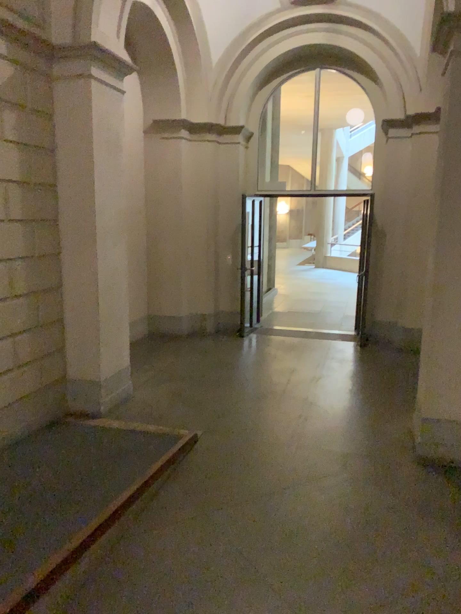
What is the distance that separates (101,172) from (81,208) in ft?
1.12

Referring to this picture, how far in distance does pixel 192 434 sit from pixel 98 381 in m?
1.02

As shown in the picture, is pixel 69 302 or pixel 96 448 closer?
pixel 96 448

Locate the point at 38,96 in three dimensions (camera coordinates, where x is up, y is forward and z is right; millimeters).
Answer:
(1625, 3963, -1497)

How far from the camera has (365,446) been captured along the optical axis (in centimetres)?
402

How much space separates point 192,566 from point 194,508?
0.51 metres

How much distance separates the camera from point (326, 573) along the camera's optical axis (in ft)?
8.56

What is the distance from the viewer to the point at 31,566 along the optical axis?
7.73 feet

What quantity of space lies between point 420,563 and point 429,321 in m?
1.74

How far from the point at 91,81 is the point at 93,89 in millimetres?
56

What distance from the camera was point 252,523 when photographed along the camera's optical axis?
301cm

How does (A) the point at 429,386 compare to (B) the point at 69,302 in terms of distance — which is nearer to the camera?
(A) the point at 429,386

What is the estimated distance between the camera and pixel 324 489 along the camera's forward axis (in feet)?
11.1

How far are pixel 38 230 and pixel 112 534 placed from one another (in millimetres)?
2402

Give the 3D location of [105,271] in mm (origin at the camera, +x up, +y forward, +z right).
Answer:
(297, 4438, -1093)

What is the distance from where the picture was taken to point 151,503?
3.16 metres

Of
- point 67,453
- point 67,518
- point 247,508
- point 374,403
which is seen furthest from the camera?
point 374,403

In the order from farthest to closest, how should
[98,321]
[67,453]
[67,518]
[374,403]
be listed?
[374,403], [98,321], [67,453], [67,518]

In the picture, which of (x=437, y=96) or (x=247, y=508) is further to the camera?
(x=437, y=96)

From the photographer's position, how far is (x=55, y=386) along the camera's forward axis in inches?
174

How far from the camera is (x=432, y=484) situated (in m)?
3.46

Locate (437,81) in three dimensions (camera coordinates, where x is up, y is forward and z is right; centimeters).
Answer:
(169, 385, 155)

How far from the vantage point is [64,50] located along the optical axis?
4.06 metres
